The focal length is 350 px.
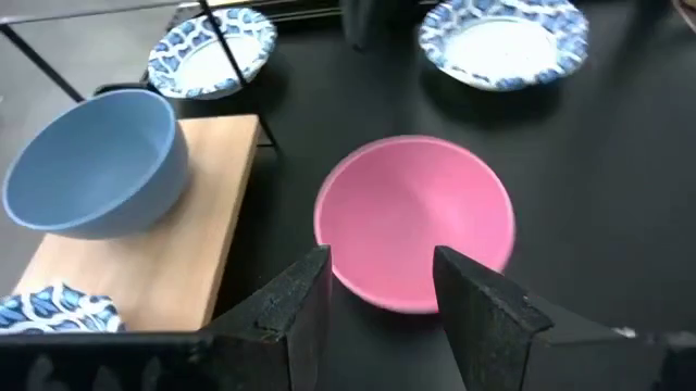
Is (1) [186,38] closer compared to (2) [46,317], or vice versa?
(2) [46,317]

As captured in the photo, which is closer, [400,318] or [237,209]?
[400,318]

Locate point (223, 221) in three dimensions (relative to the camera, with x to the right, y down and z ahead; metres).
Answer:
(-0.118, 0.021, 0.326)

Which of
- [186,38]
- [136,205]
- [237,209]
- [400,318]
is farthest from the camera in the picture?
[186,38]

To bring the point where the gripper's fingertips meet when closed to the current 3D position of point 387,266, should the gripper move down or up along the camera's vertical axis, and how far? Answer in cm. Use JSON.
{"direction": "down", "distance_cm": 4.0}

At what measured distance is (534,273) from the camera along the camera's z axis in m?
0.30

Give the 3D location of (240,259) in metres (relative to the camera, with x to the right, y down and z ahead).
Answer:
(-0.110, 0.060, 0.351)

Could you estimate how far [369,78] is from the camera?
462mm

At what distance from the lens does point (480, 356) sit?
0.08 meters

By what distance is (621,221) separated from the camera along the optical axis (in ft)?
1.02

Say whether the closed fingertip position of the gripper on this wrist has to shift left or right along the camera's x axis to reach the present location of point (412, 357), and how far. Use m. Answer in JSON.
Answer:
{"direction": "right", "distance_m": 0.039}

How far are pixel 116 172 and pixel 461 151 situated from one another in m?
0.33

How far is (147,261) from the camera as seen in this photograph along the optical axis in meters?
0.31

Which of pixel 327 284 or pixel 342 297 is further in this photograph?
pixel 342 297

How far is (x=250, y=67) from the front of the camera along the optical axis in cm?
44.5

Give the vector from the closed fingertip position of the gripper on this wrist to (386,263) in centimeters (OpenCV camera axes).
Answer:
(2.1, 3.7, 19.8)

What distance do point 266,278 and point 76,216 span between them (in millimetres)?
174

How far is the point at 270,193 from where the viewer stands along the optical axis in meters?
0.39

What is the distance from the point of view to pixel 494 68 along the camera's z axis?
422mm

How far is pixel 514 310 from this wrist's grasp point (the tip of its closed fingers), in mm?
49

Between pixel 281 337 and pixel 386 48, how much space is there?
1.622 feet

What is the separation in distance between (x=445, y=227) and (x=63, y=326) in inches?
12.82

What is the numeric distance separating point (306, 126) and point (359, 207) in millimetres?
170

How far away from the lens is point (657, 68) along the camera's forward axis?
39.6 centimetres

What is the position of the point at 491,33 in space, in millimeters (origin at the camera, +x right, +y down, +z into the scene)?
(182, -216, 454)

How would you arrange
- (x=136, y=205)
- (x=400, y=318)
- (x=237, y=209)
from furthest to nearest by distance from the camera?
(x=237, y=209) > (x=400, y=318) > (x=136, y=205)

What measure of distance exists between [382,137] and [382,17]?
0.17 metres
